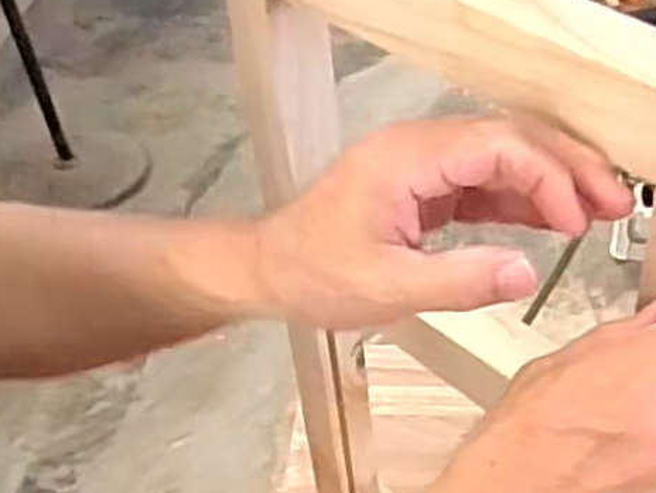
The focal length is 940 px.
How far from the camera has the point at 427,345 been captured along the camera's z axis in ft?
1.858

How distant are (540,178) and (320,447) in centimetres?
44.7

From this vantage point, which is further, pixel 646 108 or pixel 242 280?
pixel 242 280

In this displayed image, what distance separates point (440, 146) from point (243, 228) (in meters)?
0.093

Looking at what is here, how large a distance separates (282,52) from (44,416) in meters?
1.688

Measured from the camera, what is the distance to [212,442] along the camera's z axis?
6.194 feet

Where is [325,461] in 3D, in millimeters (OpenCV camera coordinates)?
(-2, 177, 770)

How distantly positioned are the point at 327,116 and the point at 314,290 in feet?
0.757

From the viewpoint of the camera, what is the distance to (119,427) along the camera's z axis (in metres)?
2.034

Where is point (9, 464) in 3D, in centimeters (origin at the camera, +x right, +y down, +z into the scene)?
(-65.7, 46.0, 205.2)

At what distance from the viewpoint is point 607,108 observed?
0.373 metres

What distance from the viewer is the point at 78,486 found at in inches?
74.24

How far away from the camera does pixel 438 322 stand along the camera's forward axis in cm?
55.4

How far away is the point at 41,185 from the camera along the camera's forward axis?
2826 mm

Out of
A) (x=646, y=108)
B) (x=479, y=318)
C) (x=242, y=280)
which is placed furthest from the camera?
(x=479, y=318)

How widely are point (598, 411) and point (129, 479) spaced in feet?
5.503

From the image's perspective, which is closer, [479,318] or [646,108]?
[646,108]

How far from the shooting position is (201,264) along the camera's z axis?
0.416m

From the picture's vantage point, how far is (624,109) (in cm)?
36.7

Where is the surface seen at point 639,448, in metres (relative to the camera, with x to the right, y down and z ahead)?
(0.105, 0.068, 0.302)

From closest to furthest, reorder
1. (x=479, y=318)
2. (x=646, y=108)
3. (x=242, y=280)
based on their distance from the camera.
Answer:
(x=646, y=108), (x=242, y=280), (x=479, y=318)

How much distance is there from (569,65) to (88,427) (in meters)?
1.863
